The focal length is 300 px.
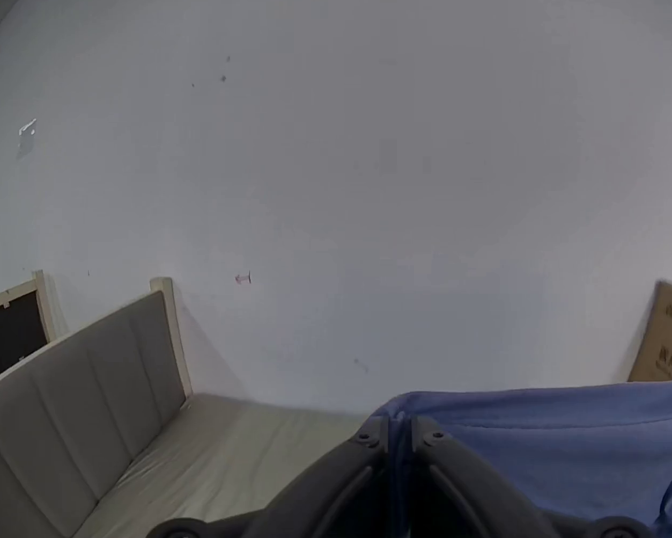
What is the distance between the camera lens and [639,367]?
60.7 centimetres

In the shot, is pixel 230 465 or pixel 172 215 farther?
pixel 172 215

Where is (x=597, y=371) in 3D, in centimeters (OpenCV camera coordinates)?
(81.3, 31.9, 67.6)

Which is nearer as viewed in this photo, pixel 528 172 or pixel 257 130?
pixel 528 172

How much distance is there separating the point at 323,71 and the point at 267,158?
258 mm

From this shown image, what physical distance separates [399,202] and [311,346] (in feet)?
1.467

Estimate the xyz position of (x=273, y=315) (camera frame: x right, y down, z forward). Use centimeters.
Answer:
(-17.5, 12.4, 82.7)

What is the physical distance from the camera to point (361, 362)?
0.806 metres

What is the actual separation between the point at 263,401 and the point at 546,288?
902mm

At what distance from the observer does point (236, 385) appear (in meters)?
0.908

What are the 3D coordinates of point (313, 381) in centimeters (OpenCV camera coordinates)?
(-7.3, 32.3, 84.8)

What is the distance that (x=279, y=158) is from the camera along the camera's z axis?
733 millimetres

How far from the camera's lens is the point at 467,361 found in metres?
0.748

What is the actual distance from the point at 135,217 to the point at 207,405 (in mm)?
628

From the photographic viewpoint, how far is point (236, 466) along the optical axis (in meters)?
0.626

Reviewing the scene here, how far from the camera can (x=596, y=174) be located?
1.882 ft

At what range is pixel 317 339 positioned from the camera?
81.7 centimetres

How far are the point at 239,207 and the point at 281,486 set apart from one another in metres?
0.686

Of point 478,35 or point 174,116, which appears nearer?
point 478,35

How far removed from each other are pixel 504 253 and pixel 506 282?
0.247 ft

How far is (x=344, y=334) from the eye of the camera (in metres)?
0.798
